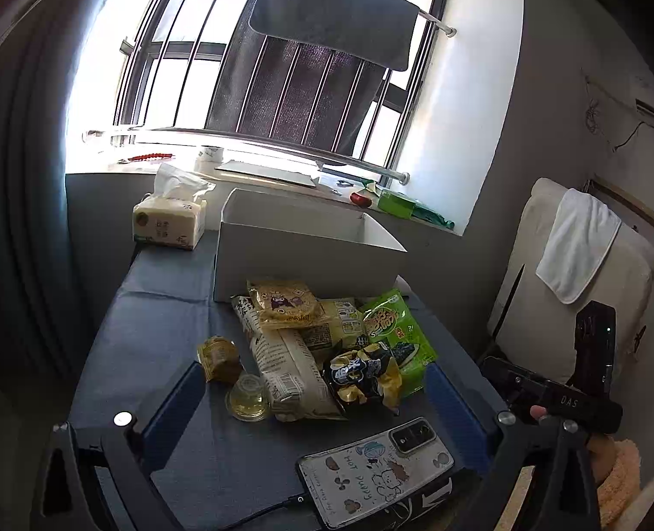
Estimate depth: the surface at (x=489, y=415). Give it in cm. 6.5 cm
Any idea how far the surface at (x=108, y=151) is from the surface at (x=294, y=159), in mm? 721 mm
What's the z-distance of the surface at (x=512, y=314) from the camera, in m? 0.736 m
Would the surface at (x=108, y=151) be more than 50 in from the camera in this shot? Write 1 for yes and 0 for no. 0
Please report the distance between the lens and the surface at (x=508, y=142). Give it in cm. 66.6 cm
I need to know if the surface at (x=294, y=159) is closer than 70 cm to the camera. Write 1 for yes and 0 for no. 0
